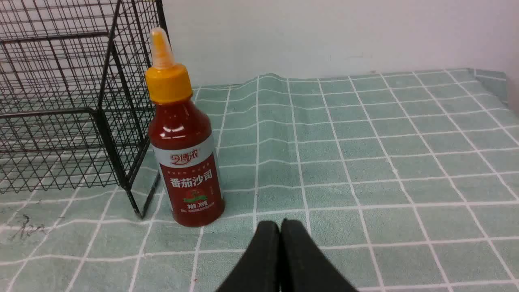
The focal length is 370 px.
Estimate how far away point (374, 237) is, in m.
0.315
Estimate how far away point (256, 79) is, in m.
0.575
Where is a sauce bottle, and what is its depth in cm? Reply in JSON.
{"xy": [183, 138], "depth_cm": 28.7}
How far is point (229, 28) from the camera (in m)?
0.543
